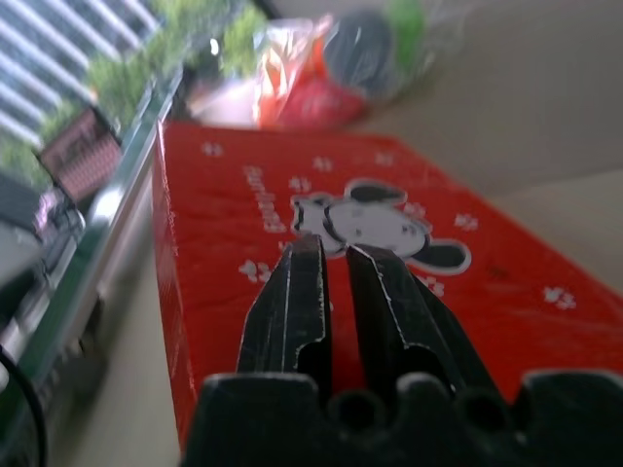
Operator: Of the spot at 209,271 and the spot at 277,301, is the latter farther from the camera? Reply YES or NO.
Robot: NO
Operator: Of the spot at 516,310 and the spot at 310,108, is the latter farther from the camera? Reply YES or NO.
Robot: YES
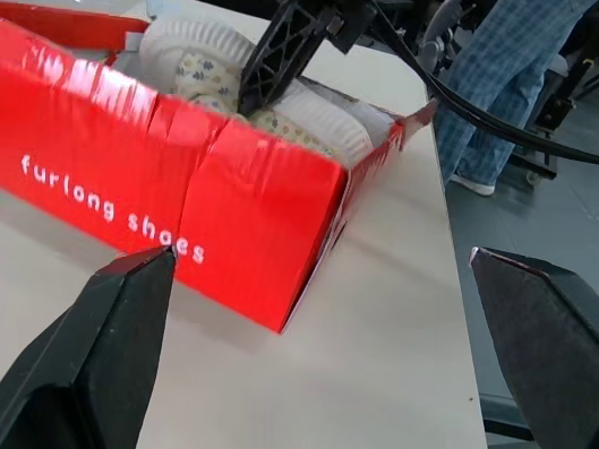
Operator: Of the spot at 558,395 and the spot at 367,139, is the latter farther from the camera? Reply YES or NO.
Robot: YES
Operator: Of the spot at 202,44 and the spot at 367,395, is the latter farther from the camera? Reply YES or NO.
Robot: NO
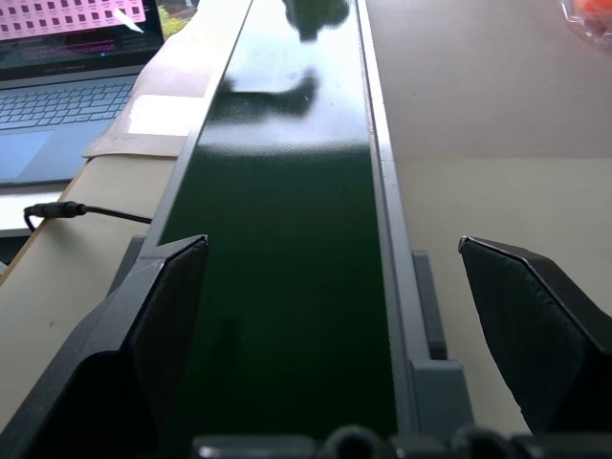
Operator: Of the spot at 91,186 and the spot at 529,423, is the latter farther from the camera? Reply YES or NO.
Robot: NO
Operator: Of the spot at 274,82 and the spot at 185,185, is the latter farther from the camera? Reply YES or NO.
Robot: NO
